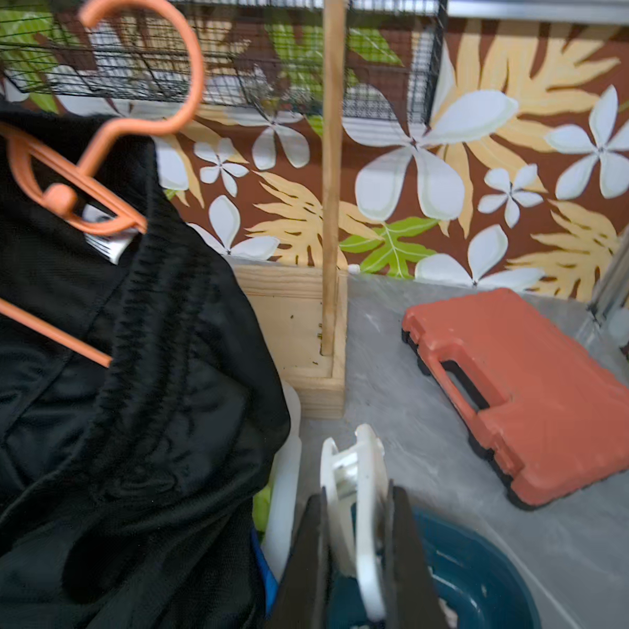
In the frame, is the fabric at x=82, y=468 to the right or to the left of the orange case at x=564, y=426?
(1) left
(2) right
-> (1) left
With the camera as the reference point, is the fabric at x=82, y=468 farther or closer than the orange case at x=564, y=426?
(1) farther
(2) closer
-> (2) closer
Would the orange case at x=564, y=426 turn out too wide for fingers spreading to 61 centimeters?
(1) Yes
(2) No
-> (2) No
